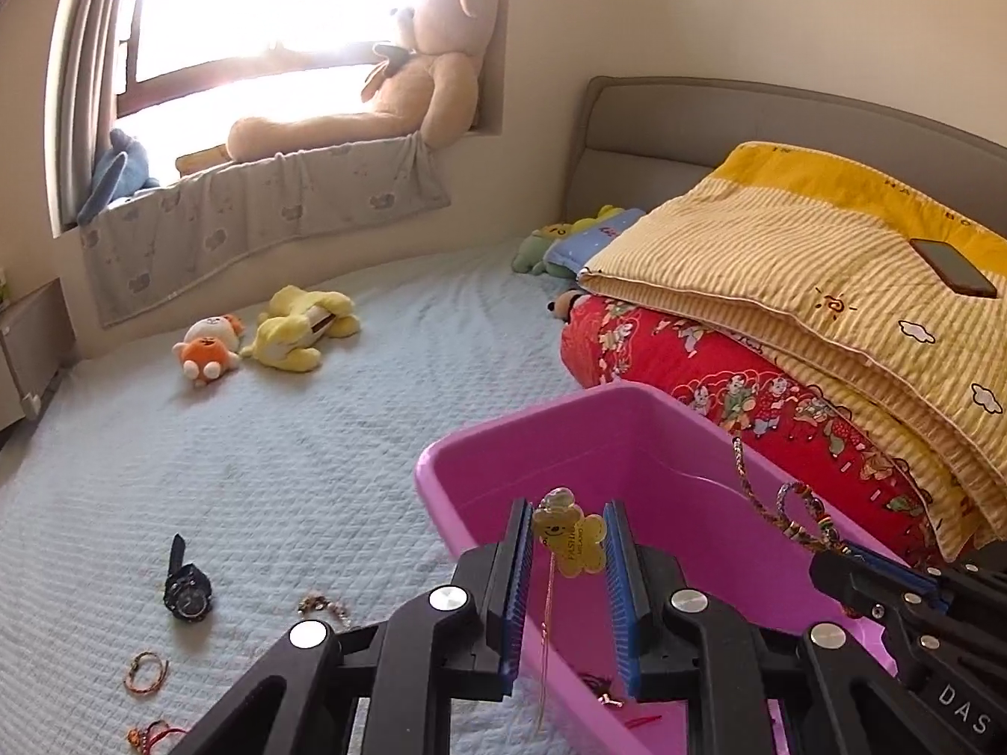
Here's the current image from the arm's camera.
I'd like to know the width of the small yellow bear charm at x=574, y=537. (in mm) Maybe 16 mm.
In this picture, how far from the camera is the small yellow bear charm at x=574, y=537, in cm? Roughly 11.6 cm from the viewpoint.
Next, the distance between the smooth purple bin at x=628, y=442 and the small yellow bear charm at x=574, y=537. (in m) Around 0.366 m, point to point.
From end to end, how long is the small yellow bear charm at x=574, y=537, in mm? 24 mm, roughly.
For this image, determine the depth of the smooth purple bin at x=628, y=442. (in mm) I'd estimate 477 mm.
